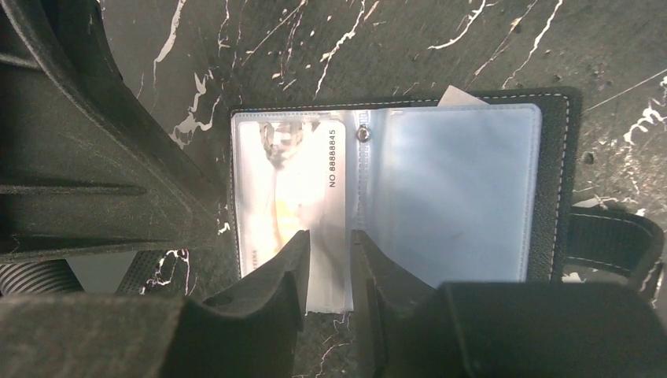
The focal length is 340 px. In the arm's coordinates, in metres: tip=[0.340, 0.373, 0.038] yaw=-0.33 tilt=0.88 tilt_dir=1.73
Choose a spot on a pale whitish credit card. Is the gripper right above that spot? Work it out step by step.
Pale whitish credit card: pixel (290, 151)
Going straight down, the gripper lands at: (337, 232)
Offset right in the image ≈ -0.022 m
Offset up in the image ≈ 0.036 m
Image right, in the arm's axes = (cos(yaw), sin(yaw)) = (cos(-0.33), sin(-0.33)) = (0.946, -0.324)
Image up, in the arm's axes = (-sin(yaw), cos(yaw)) = (0.324, 0.946)
Move = offset right × image right + offset up × image up = -0.022 × (0.946, -0.324) + 0.036 × (0.324, 0.946) = (-0.009, 0.041) m
Target = tip + move = (0.340, 0.373) + (-0.009, 0.041) = (0.331, 0.414) m
Length of the move = √((-0.009)² + 0.041²) = 0.042 m
Lined up (within 0.02 m)? 0.042 ≥ 0.02, so no
